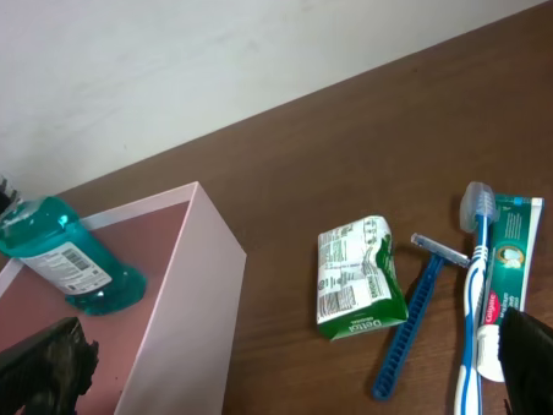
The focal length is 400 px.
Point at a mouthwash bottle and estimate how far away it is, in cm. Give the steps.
Position in the image: (37, 233)
Opposite edges: (9, 209), (133, 302)
Size in pixels = √((133 − 9)² + (302 − 209)²) = 155 px
Real size ≈ 13.6 cm
Depth = focal length × real size / size in pixels = 400 × 13.6 / 155 = 35.1 cm
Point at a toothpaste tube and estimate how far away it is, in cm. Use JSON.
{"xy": [515, 229], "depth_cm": 26.5}
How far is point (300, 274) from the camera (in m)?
0.331
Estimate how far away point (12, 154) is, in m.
0.676
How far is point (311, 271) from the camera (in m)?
0.329
